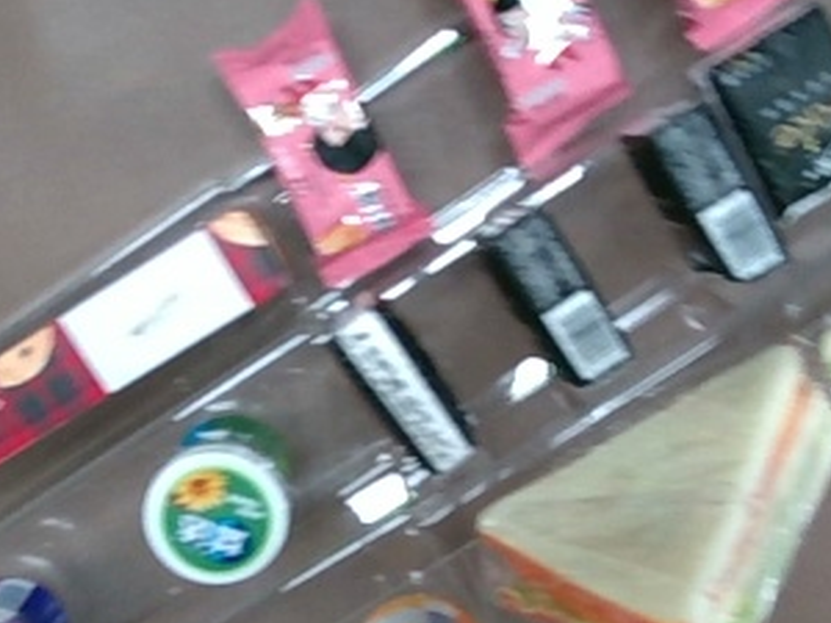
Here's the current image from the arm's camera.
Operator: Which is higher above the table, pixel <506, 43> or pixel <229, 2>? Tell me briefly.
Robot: It's pixel <506, 43>.
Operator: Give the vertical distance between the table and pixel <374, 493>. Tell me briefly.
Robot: Its height is 1.8 in.
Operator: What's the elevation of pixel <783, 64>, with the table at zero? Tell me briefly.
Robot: Its height is 4.7 in.
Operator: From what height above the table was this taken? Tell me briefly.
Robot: The camera is at 22.5 in.
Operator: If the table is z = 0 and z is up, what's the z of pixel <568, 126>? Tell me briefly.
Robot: Its height is 2.0 in.
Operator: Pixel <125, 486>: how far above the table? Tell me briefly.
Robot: It's 2.0 in up.
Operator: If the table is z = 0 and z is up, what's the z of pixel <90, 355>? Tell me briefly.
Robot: It's 4.5 in up.
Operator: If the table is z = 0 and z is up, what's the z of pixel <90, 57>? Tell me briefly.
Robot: It's 0.0 in up.
